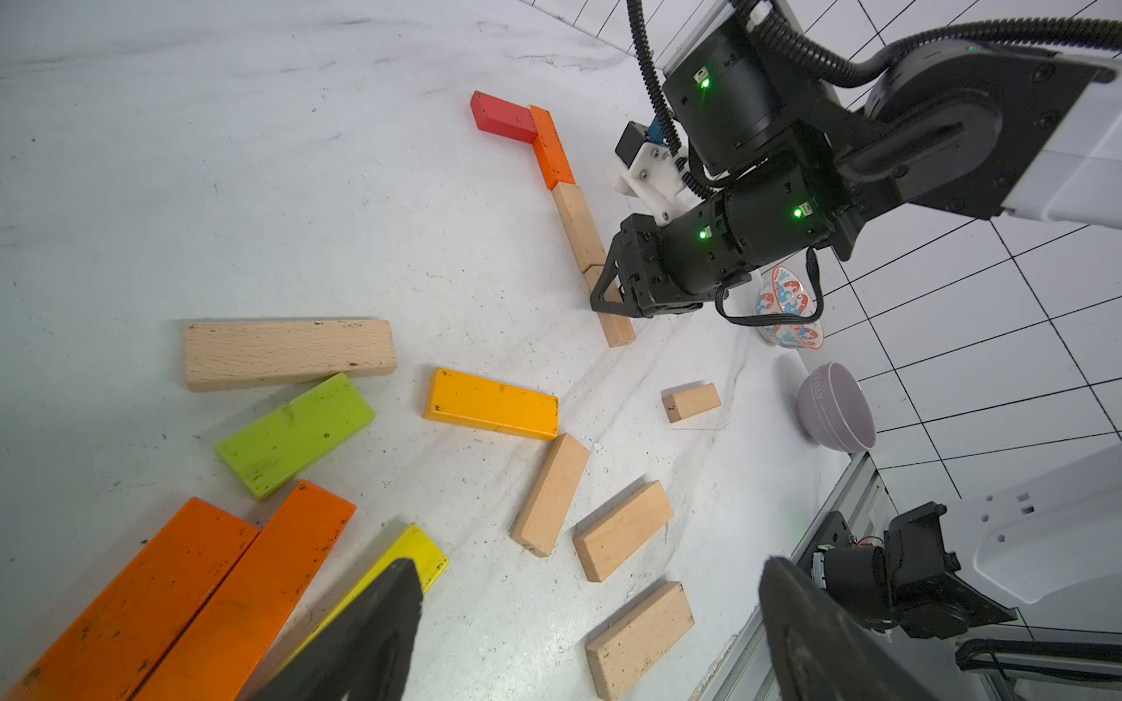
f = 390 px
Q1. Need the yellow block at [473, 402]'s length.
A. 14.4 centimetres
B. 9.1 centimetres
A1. B.

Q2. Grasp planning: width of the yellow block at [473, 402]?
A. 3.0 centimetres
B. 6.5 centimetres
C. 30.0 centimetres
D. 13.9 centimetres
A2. A.

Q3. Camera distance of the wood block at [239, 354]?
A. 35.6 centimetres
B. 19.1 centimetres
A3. B.

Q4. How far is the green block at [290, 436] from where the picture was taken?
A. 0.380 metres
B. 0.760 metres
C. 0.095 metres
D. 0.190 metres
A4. D.

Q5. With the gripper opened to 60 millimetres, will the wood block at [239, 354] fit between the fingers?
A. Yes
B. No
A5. A.

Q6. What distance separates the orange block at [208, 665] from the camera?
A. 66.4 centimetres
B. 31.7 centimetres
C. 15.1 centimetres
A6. C.

